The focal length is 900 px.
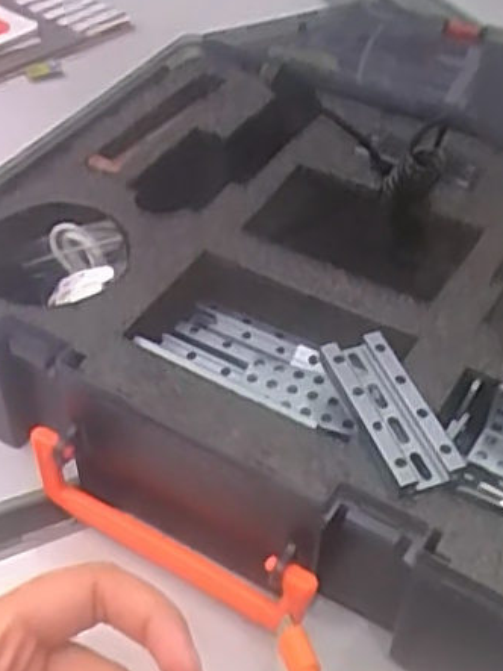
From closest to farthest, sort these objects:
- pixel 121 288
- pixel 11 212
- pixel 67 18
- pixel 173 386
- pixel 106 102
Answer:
1. pixel 173 386
2. pixel 121 288
3. pixel 11 212
4. pixel 106 102
5. pixel 67 18

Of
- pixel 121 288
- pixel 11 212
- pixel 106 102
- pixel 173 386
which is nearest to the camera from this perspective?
pixel 173 386

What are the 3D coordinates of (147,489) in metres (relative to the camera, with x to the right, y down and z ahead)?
(-0.039, 0.058, 0.333)

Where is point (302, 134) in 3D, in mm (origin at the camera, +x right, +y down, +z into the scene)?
(24, -95, 428)

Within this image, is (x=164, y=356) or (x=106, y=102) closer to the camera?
(x=164, y=356)

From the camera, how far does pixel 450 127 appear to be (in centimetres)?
42.1

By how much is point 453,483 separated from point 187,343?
0.395ft

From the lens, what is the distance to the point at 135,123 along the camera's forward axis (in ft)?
1.435

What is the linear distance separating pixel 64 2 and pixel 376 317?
0.451 meters

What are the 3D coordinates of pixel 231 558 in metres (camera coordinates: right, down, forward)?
(-0.008, 0.083, 0.331)

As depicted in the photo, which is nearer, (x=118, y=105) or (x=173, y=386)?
(x=173, y=386)

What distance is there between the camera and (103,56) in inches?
24.96

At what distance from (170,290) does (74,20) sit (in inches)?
15.54

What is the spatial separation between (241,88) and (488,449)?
0.229m

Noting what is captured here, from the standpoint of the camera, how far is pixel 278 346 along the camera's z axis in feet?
1.182

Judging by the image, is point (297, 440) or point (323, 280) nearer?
point (297, 440)

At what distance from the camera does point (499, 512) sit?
285 millimetres

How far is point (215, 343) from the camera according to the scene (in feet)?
1.192

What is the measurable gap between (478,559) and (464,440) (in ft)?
0.208

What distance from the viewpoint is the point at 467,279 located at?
35.6 cm

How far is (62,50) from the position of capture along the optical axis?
624mm

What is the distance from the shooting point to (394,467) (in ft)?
0.930

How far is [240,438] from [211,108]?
0.208 meters
